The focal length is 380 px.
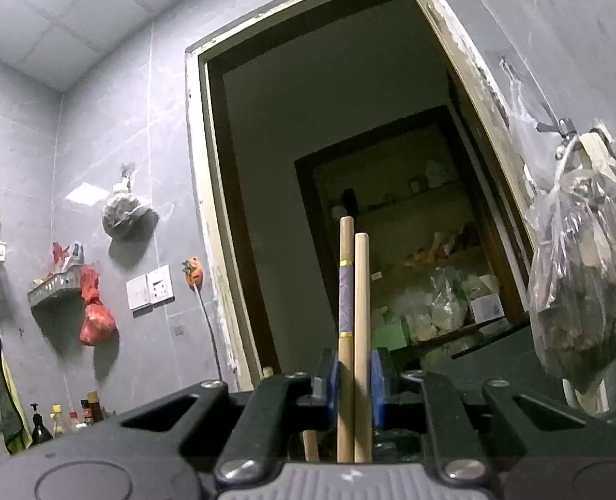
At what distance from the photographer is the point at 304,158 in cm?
228.6

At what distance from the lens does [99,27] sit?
120.9 cm

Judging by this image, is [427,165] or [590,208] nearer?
[590,208]

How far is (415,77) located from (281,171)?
995 millimetres

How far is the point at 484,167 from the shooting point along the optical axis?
71.32 inches

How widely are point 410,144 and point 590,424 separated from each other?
88.59 inches

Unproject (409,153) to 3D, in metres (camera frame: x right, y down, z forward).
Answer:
(0.583, -0.567, 2.134)

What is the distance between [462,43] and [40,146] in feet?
5.232

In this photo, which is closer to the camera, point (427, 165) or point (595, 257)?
point (595, 257)

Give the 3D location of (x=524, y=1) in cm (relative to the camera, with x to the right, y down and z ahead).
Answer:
(40.3, -49.9, 54.6)

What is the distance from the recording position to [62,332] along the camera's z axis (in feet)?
3.775

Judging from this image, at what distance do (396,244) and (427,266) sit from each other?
213 mm

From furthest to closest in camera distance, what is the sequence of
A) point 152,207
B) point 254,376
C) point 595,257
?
point 152,207 > point 254,376 > point 595,257

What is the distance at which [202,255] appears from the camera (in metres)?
0.943

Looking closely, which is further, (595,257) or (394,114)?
(394,114)

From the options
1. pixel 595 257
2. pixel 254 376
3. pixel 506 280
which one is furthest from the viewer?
pixel 506 280

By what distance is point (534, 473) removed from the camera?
44 millimetres

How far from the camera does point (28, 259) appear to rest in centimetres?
113.9

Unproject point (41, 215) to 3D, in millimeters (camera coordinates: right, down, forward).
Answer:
(-1059, -144, 1245)

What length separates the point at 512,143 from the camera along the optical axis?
0.690 m

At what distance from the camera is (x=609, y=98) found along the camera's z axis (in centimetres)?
41.8

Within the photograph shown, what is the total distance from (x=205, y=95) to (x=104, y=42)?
0.727 meters

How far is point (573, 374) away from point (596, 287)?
0.115 m
